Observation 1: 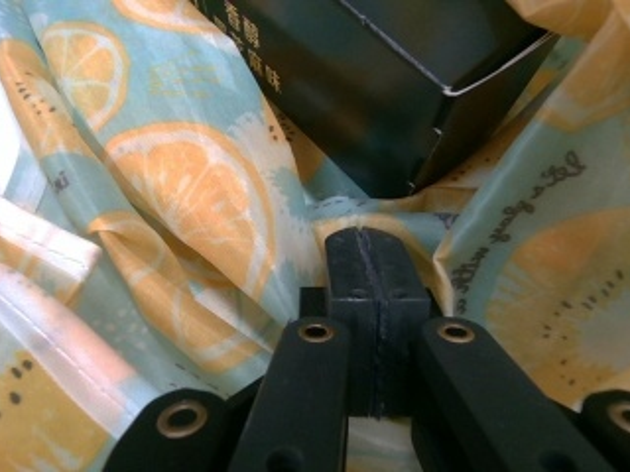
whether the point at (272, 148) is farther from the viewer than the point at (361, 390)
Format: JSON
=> {"result": true}
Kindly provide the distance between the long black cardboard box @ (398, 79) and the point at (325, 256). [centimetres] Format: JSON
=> {"result_cm": 4.0}
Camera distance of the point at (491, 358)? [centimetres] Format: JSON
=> {"result_cm": 6.3}
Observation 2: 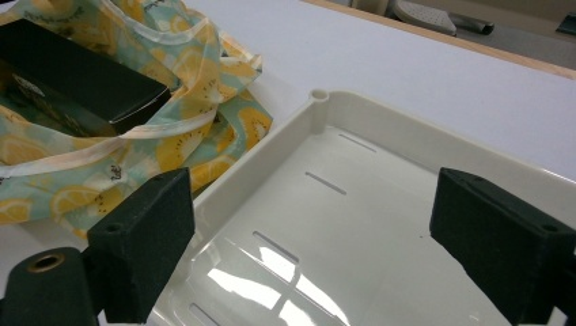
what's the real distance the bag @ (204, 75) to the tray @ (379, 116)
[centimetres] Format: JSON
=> {"result_cm": 14.4}
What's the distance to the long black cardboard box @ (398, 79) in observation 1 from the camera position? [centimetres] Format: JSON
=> {"result_cm": 8.9}
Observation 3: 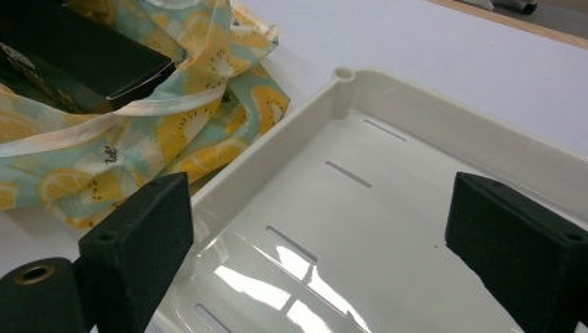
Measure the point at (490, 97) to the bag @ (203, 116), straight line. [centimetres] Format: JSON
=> {"result_cm": 24.7}
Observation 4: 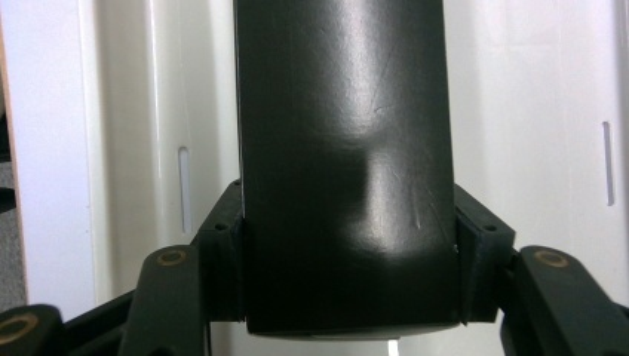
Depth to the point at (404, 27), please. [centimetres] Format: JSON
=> {"result_cm": 7.9}
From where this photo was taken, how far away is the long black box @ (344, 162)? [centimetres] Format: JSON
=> {"result_cm": 7.8}
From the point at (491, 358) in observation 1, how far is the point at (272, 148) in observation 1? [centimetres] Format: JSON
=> {"result_cm": 7.3}
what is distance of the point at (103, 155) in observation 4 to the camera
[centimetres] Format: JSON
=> {"result_cm": 12.9}
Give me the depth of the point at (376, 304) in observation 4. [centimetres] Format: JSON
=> {"result_cm": 7.7}
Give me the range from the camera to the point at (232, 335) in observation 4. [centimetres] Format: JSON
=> {"result_cm": 11.8}
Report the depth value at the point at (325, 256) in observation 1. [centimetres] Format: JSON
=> {"result_cm": 9.2}
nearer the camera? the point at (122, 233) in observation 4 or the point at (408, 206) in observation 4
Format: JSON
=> {"result": "point at (408, 206) in observation 4"}
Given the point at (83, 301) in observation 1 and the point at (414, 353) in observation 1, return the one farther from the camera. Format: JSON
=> {"result": "point at (83, 301) in observation 1"}
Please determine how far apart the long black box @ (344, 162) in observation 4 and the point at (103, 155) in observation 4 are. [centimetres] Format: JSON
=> {"result_cm": 10.6}
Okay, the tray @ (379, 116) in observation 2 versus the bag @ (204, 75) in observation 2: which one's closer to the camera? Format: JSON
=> {"result": "bag"}
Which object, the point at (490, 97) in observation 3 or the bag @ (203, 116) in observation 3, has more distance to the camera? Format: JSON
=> {"result": "point at (490, 97) in observation 3"}
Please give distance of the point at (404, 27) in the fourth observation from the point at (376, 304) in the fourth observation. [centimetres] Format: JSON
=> {"result_cm": 6.8}
